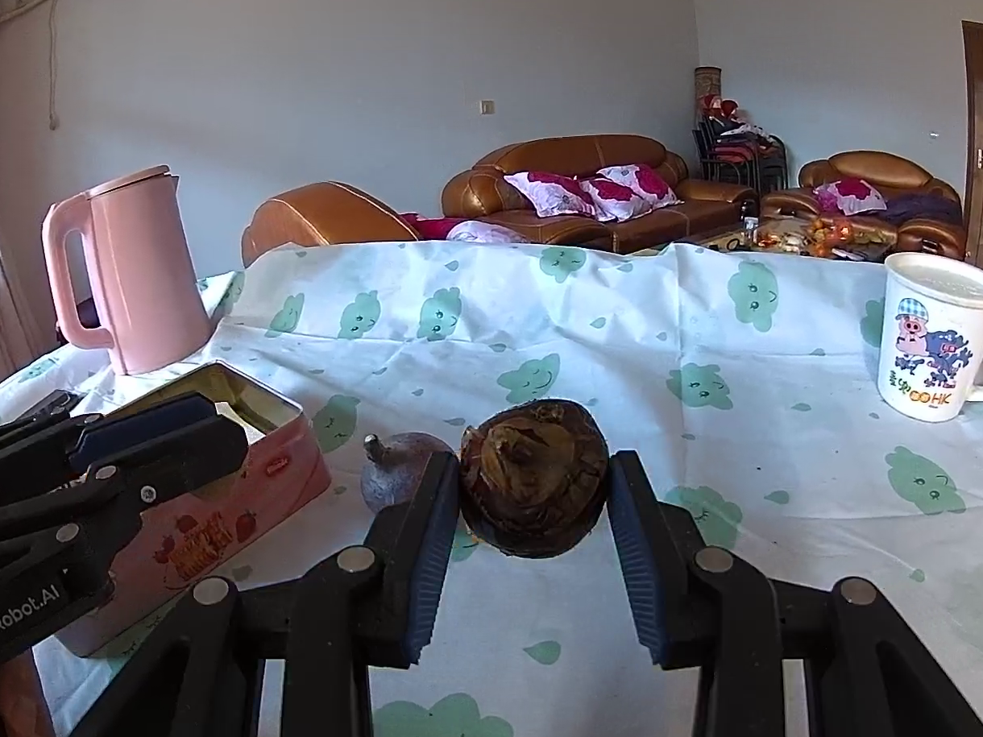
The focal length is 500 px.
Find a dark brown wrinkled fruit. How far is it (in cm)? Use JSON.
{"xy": [534, 489], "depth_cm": 10.9}
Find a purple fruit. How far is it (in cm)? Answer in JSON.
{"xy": [396, 460], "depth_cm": 21.4}
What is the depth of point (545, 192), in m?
2.562
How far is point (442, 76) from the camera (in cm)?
262.5
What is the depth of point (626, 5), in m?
3.348
